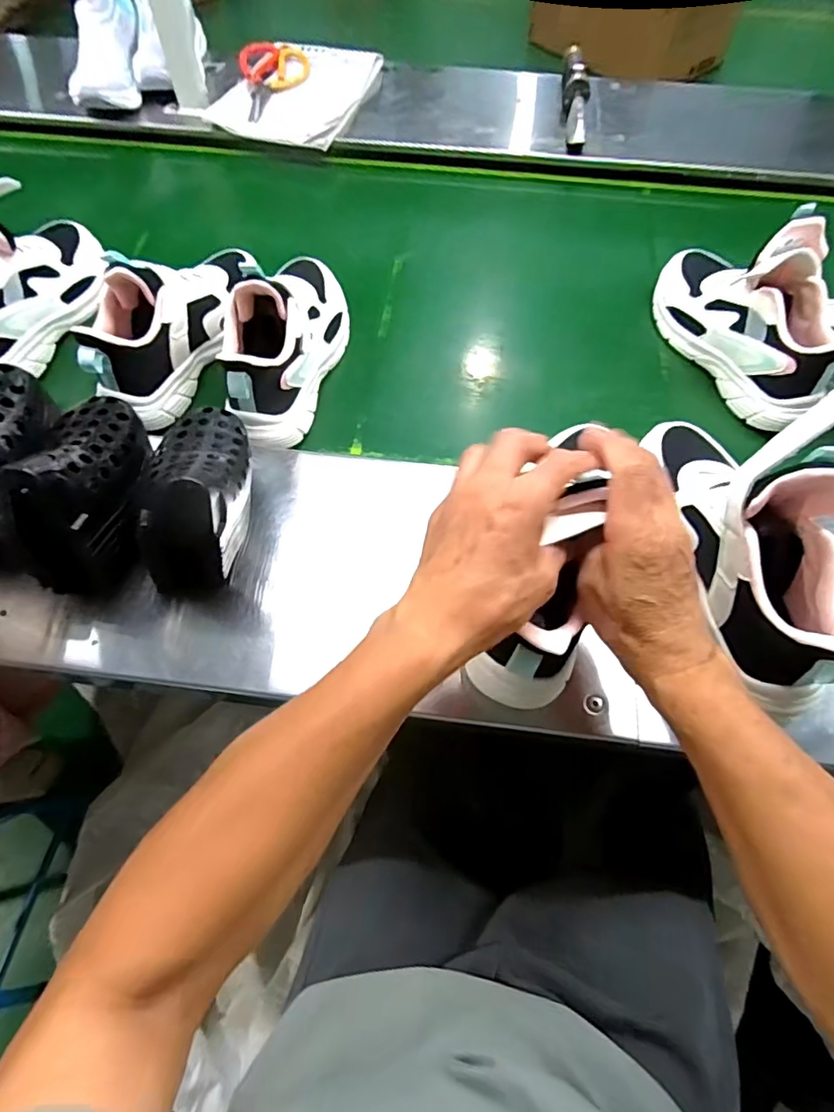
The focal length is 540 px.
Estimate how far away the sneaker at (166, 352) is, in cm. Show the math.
Opposite edges: (246, 252), (147, 431)
Real size across the line of sight ≈ 21.3 cm
Size in pixels = √((246 - 147)² + (431 - 252)²) = 205 px
Distance = focal length × real size / size in pixels = 540 × 21.3 / 205 = 56.1 cm
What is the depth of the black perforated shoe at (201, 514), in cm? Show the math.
Opposite edges: (207, 408), (183, 597)
Real size across the line of sight ≈ 15.2 cm
Size in pixels = √((207 - 183)² + (597 - 408)²) = 191 px
Distance = focal length × real size / size in pixels = 540 × 15.2 / 191 = 43.0 cm
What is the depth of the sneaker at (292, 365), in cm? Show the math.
Opposite edges: (297, 257), (269, 448)
Real size across the line of sight ≈ 19.8 cm
Size in pixels = √((297 - 269)² + (448 - 257)²) = 193 px
Distance = focal length × real size / size in pixels = 540 × 19.8 / 193 = 55.4 cm
